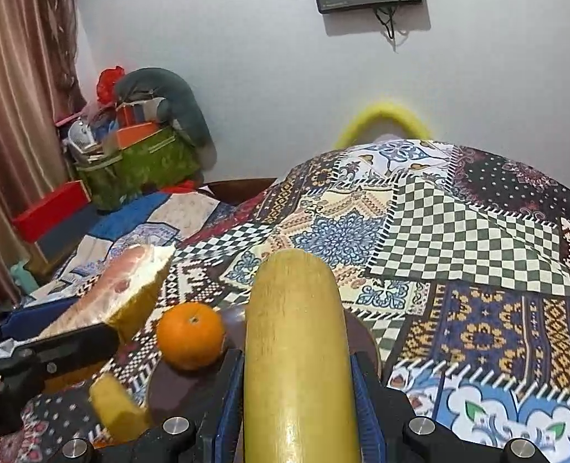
- 3D dist the plate at (172, 382) to the spot at pixel (333, 263) (metres): 0.232
- 3D dist the spot at pixel (441, 359) to the spot at pixel (383, 77) (metres): 1.255
- 3D dist the spot at pixel (529, 300) to the spot at pixel (294, 16) (metres): 1.376
- 3D dist the spot at pixel (68, 27) to the spot at pixel (531, 235) (metres): 2.408
- the plate at (172, 382) or the spot at pixel (294, 16) nearer camera: plate at (172, 382)
